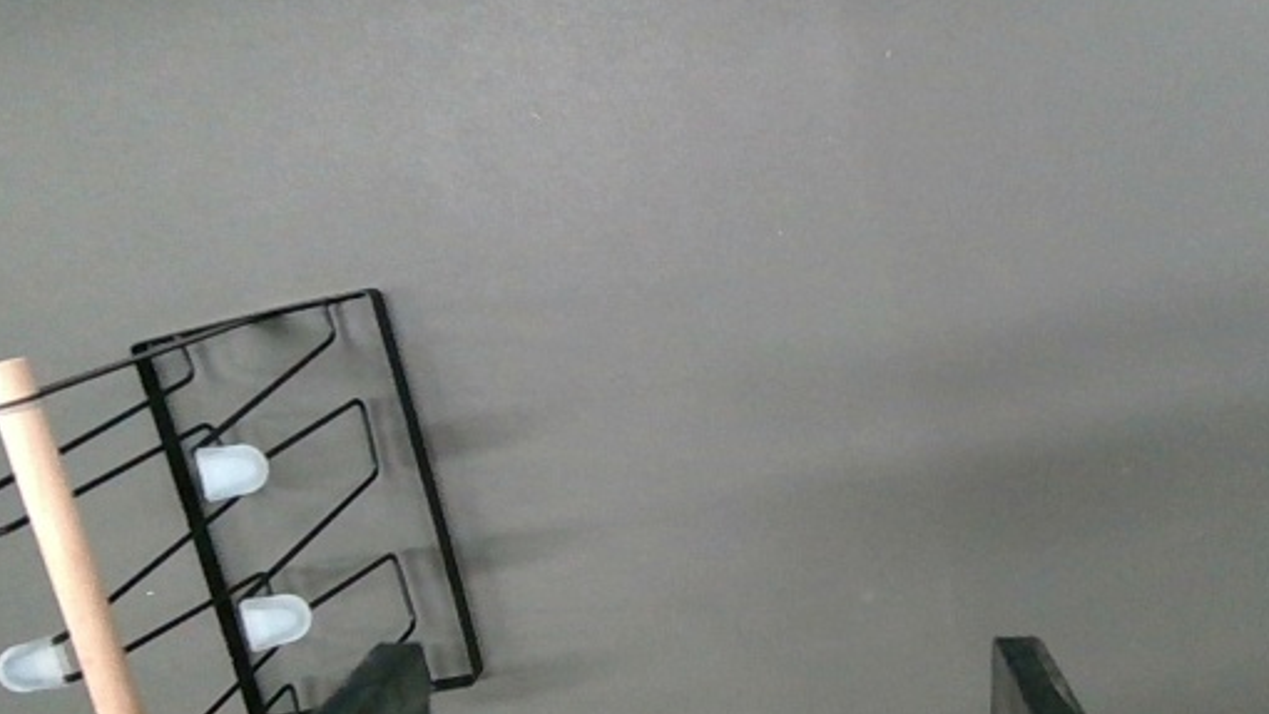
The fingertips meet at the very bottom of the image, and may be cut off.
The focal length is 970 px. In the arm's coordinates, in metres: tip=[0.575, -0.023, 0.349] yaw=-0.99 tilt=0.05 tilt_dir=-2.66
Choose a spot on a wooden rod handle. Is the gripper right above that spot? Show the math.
Wooden rod handle: pixel (6, 379)
Where the gripper would land: (758, 365)
Offset right in the image ≈ -0.251 m
Offset up in the image ≈ 0.032 m
Image right, in the arm's axes = (cos(yaw), sin(yaw)) = (cos(-0.99), sin(-0.99)) = (0.549, -0.836)
Image up, in the arm's axes = (-sin(yaw), cos(yaw)) = (0.836, 0.549)
Move = offset right × image right + offset up × image up = -0.251 × (0.549, -0.836) + 0.032 × (0.836, 0.549) = (-0.111, 0.227) m
Goal = tip + move = (0.575, -0.023) + (-0.111, 0.227) = (0.464, 0.204) m
Length of the move = √((-0.111)² + 0.227²) = 0.253 m
Lined up (within 0.02 m)? 0.253 ≥ 0.02, so no
